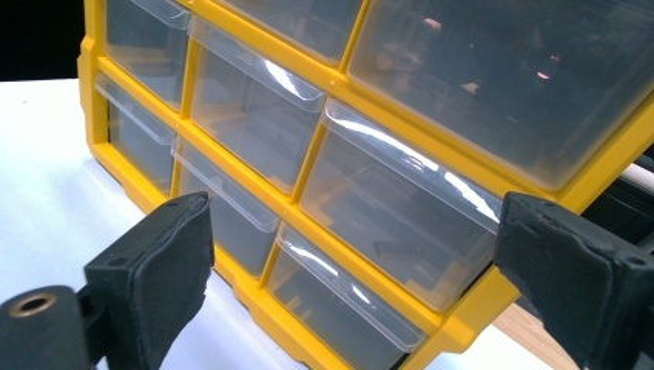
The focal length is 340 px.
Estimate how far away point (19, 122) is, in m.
0.373
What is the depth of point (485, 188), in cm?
15.4
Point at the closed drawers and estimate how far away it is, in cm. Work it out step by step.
Location: (386, 208)
Endpoints: (316, 162), (485, 265)
Size in pixels = sqrt((485 - 316)**2 + (265 - 162)**2) = 198 px
Physical size ~ 11.0 cm
Distance = focal length * physical size / size in pixels = 340 * 11.0 / 198 = 18.9 cm
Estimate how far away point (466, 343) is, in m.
0.179
